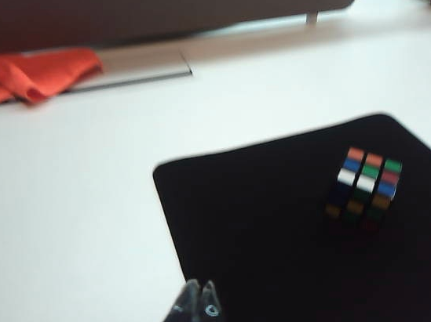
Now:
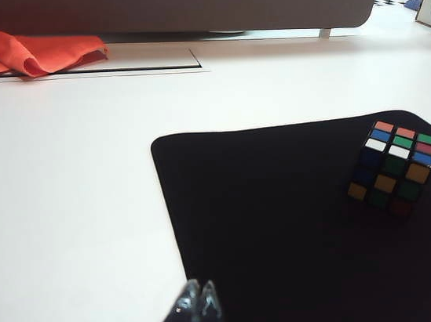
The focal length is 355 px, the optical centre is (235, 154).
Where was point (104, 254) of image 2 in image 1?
[123, 287]
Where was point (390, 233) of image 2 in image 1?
[359, 249]
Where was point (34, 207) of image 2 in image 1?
[60, 246]
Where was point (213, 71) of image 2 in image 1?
[203, 77]
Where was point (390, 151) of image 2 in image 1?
[358, 185]
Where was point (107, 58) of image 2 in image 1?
[102, 71]
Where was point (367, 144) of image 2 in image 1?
[338, 177]
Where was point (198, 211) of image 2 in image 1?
[197, 241]
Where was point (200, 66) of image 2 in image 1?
[191, 72]
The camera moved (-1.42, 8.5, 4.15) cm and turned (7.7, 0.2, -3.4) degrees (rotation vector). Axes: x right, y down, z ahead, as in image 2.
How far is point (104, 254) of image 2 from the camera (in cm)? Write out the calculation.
Same point in image 1: (123, 287)
Lens distortion: small
With the camera's turn undone = (123, 287) rotated by (-7.7, -0.2, 3.4) degrees = (105, 337)
Shift in y = 337 - 254 = 83 px
Pixels from centre = 337 - 154 = 183 px
Depth = (focal length * move down - pixels from centre * move ahead) / shift = (355 * 8.5 - 183 * 4.15) / 83 = (3017.5 - 759.45) / 83 = 2258.05 / 83 = 27.2 cm
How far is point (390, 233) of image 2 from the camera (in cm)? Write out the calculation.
Same point in image 1: (359, 249)
Lens distortion: small
With the camera's turn undone = (359, 249) rotated by (-7.7, -0.2, 3.4) degrees = (356, 310)
Shift in y = 310 - 233 = 77 px
Pixels from centre = 310 - 154 = 156 px
Depth = (focal length * move down - pixels from centre * move ahead) / shift = (355 * 8.5 - 156 * 4.15) / 77 = (3017.5 - 647.4) / 77 = 2370.1 / 77 = 30.8 cm
